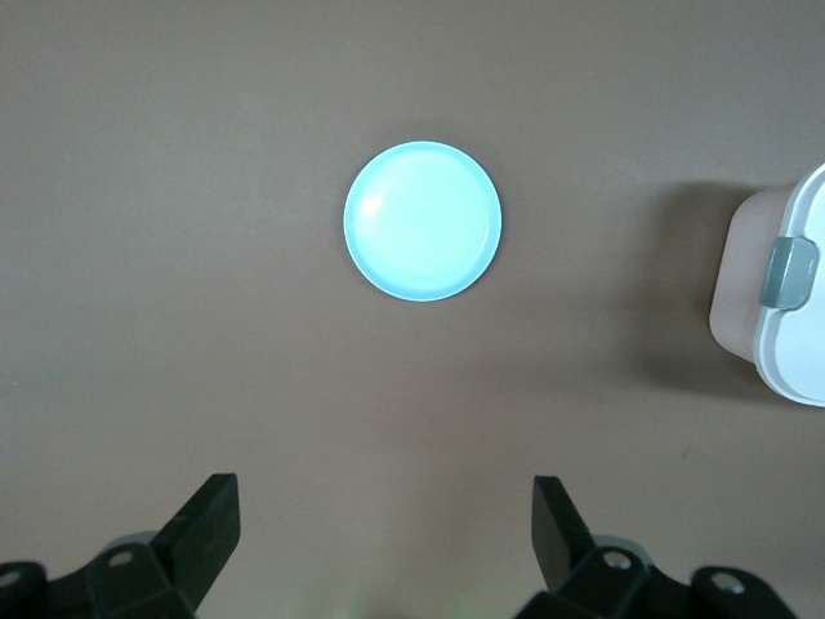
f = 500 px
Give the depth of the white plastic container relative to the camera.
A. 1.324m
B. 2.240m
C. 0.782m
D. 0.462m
D
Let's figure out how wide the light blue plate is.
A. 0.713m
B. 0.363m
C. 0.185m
C
